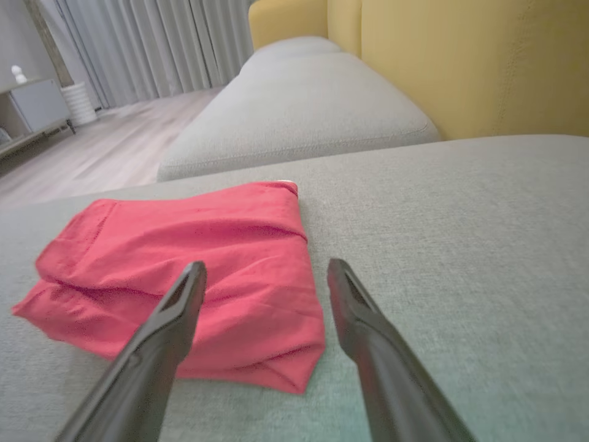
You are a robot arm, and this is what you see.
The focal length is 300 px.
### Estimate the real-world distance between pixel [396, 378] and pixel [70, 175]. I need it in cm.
212.3

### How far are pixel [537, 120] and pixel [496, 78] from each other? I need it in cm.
9.0

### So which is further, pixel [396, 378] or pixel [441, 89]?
pixel [441, 89]

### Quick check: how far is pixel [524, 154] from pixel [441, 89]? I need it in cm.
36.6

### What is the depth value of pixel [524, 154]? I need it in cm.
33.8

